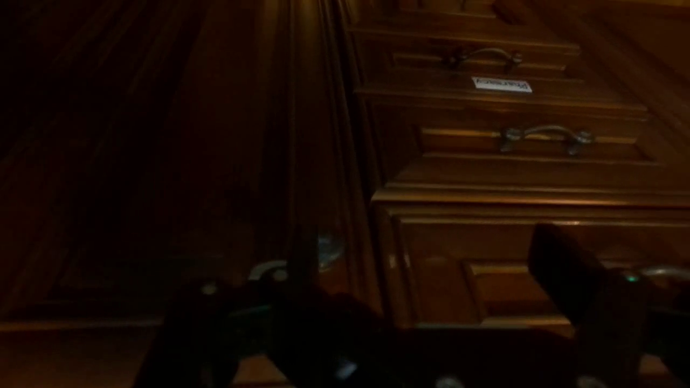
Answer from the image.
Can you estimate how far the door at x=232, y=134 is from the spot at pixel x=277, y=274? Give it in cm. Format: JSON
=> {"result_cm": 26.4}
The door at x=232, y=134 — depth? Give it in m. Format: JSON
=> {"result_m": 0.354}
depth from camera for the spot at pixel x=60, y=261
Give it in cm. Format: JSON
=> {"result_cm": 24.4}
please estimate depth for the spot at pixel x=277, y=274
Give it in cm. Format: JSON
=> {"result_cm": 11.5}
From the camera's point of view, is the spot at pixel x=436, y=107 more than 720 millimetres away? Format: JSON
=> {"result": false}
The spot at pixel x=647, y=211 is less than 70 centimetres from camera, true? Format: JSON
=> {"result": true}
